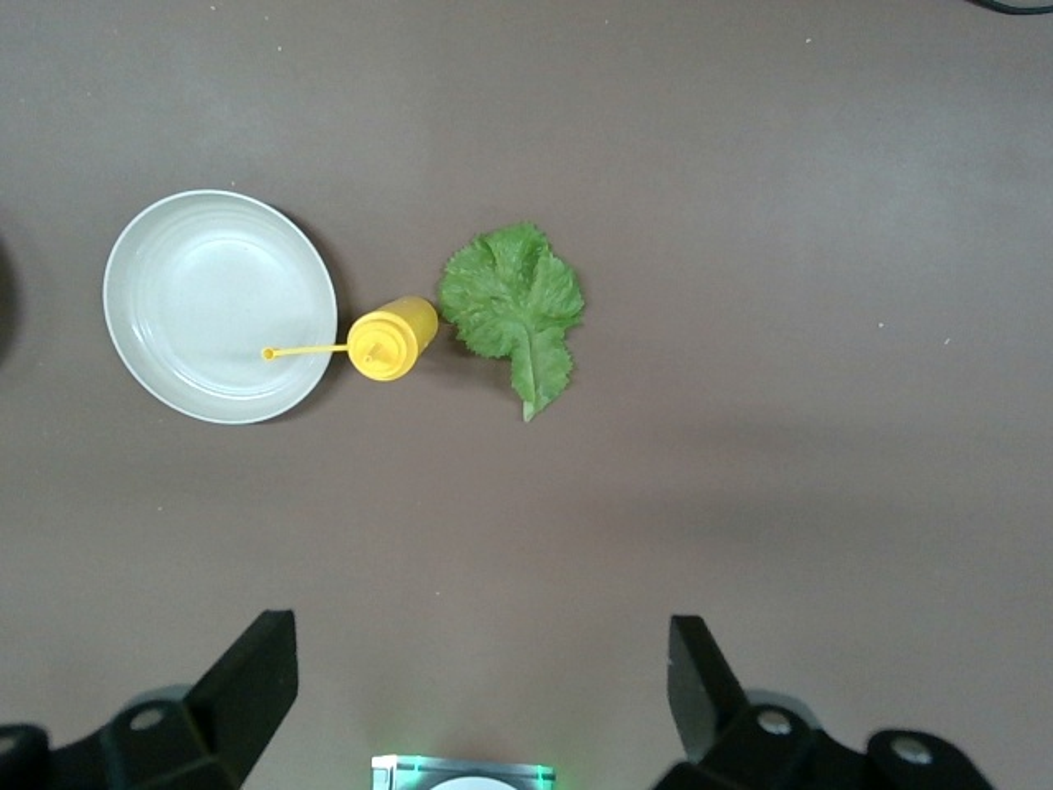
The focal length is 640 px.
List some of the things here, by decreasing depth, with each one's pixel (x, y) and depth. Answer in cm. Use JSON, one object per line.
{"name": "green leaf", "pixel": [505, 293], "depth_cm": 55.2}
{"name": "white plate", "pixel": [196, 285], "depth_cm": 55.1}
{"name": "yellow sauce bottle", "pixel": [385, 343], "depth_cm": 41.8}

